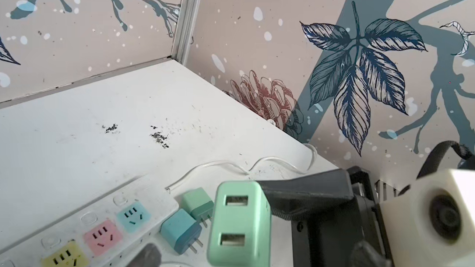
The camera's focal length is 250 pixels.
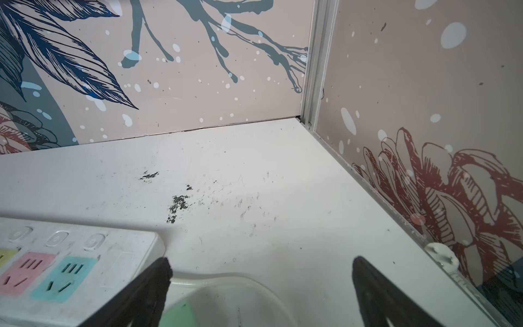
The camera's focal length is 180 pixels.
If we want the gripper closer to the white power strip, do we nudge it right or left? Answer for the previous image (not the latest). left
